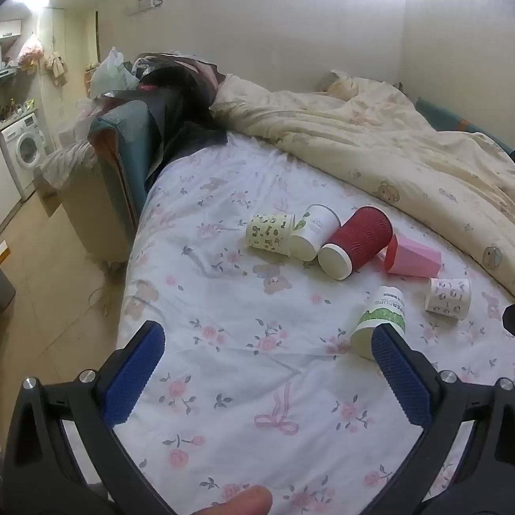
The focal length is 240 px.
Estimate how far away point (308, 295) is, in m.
0.346
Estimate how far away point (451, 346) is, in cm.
27.8
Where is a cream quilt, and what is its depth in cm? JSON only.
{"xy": [361, 131], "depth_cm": 72.1}
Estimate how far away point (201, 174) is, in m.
0.558
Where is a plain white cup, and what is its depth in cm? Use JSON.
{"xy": [319, 222], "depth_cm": 38.1}
